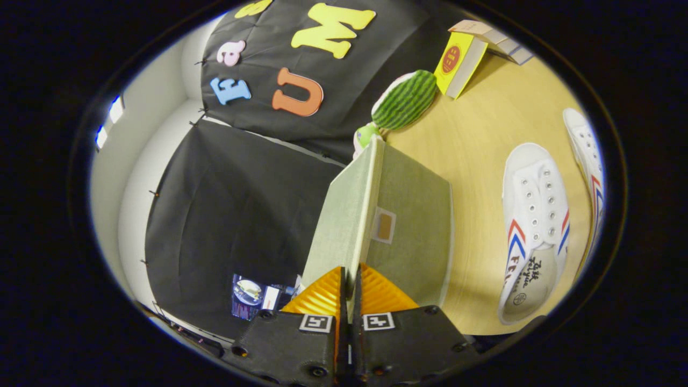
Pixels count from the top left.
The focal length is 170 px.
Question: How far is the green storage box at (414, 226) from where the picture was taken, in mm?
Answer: roughly 193 millimeters

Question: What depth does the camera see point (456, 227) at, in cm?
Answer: roughly 24.7 centimeters

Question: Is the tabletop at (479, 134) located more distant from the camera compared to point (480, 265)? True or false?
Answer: true

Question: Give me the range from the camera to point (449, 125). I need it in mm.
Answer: roughly 349 millimeters

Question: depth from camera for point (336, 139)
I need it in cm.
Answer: roughly 97.3 centimeters

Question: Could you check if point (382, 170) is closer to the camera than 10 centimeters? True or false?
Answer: false

